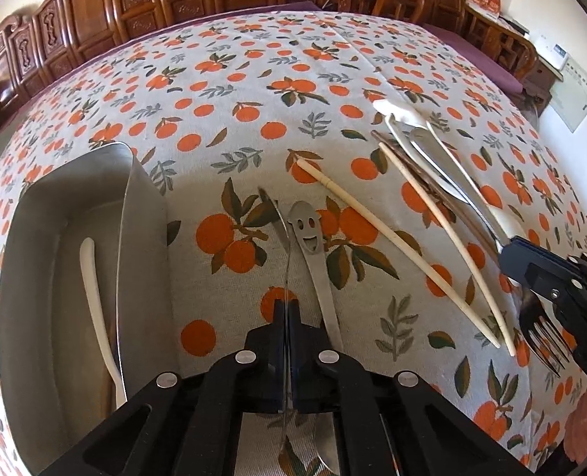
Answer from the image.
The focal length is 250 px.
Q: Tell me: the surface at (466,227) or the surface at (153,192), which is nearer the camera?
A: The surface at (153,192) is the nearer one.
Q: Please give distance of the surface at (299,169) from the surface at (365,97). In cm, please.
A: Best guess: 12.5 cm.
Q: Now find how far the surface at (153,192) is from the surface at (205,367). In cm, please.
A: Estimated: 10.6 cm.
